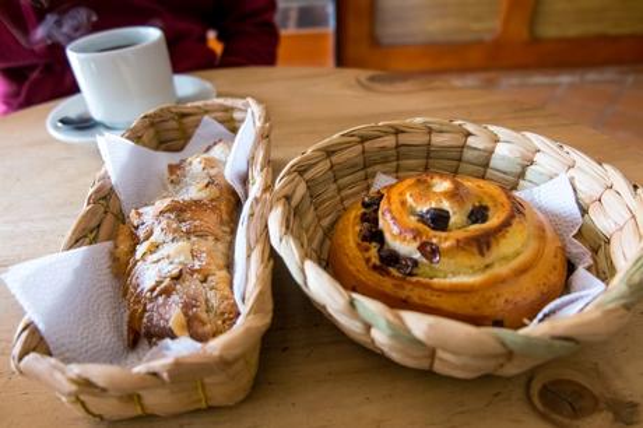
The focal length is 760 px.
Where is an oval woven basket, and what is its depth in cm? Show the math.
Position in the image: (218, 353)
Endpoints: (123, 417), (235, 101)
Apparent size = √((235 - 123)² + (417 - 101)²) = 335 px
Real size ≈ 16.6 cm
Distance from the camera = focal length · real size / apparent size = 760 · 16.6 / 335 = 37.7 cm
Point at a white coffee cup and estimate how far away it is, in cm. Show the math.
Position in the image: (122, 73)
Endpoints: (70, 62), (172, 83)
Apparent size = √((172 - 70)² + (83 - 62)²) = 104 px
Real size ≈ 8.5 cm
Distance from the camera = focal length · real size / apparent size = 760 · 8.5 / 104 = 62.1 cm
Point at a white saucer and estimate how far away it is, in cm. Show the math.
Position in the image: (90, 134)
Endpoints: (48, 129), (211, 84)
Apparent size = √((211 - 48)² + (129 - 84)²) = 169 px
Real size ≈ 15.5 cm
Distance from the camera = focal length · real size / apparent size = 760 · 15.5 / 169 = 69.7 cm
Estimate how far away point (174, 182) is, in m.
0.525
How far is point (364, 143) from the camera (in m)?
0.496
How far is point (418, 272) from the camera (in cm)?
41.0
